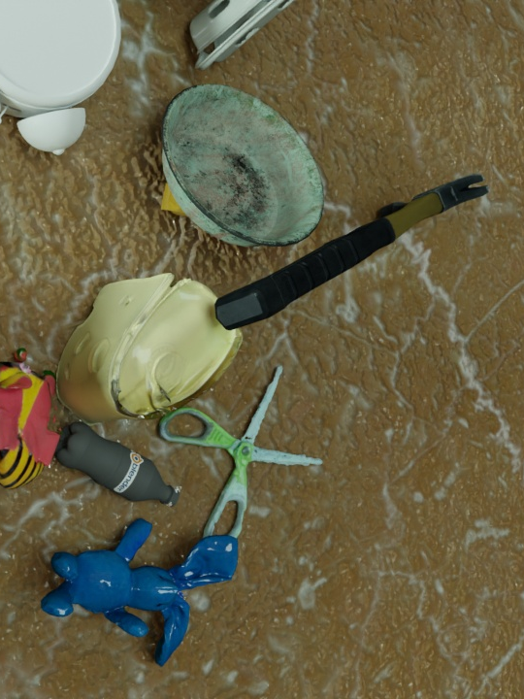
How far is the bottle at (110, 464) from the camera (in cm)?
69.8
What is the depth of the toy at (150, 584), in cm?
68.0
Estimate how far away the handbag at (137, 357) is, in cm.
66.6
